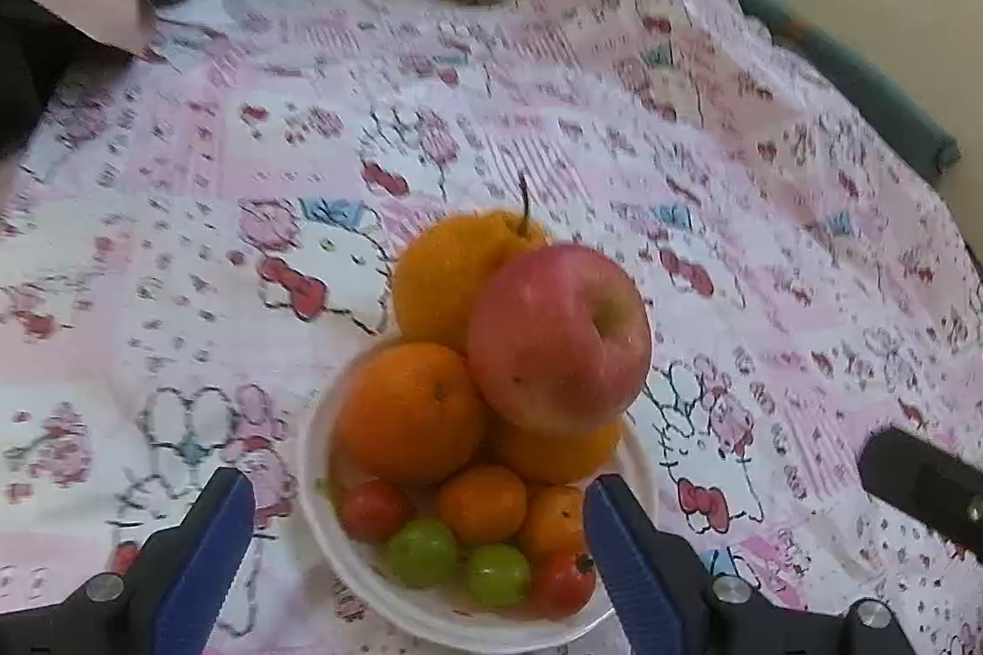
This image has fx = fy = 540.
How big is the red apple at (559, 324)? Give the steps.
Actual span ≈ 7.6 cm
Edges: (559, 243), (559, 434)
Apparent span = 434 - 243 = 191 px
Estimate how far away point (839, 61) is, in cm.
79.5
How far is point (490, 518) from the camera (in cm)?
24.6
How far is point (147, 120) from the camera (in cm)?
41.2
